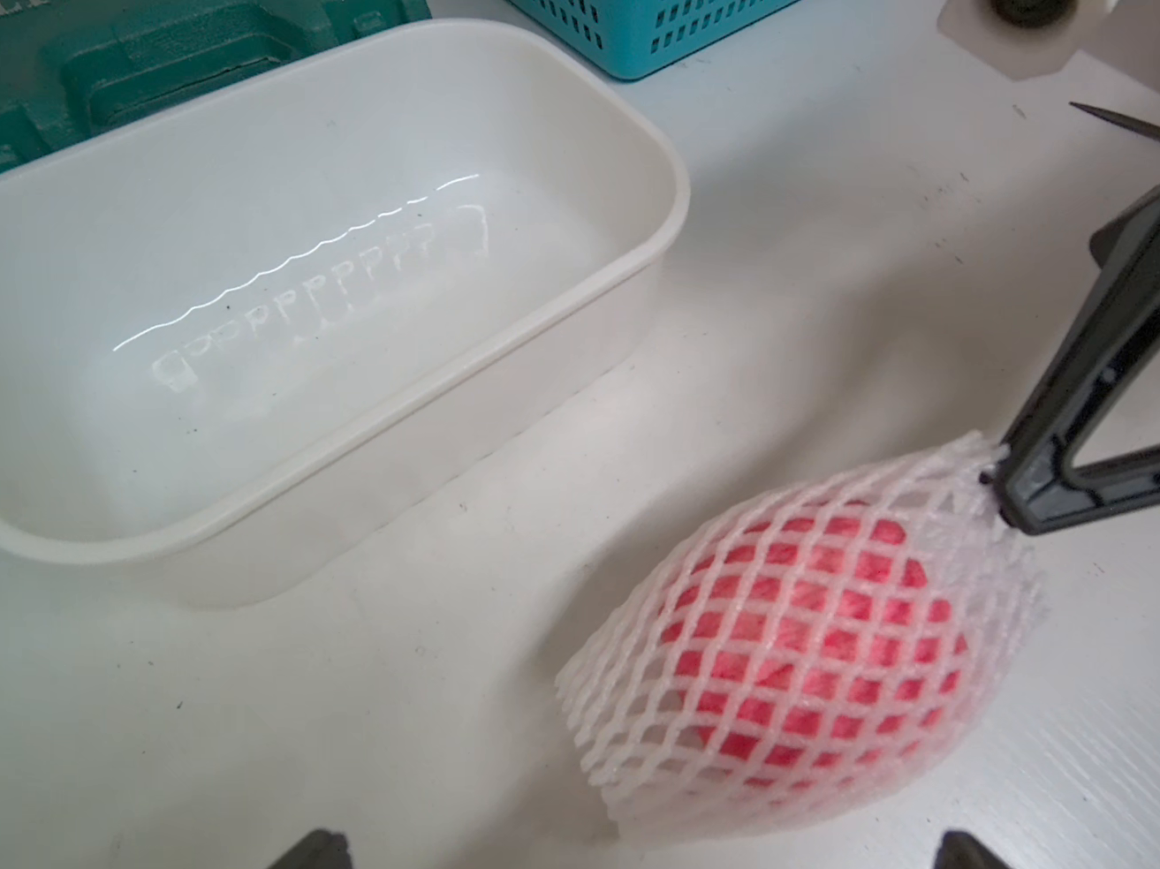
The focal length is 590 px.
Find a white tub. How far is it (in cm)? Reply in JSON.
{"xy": [223, 327], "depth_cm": 25.3}
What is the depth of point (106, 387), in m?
0.23
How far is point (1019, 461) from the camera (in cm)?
14.4
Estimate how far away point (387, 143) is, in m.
0.27
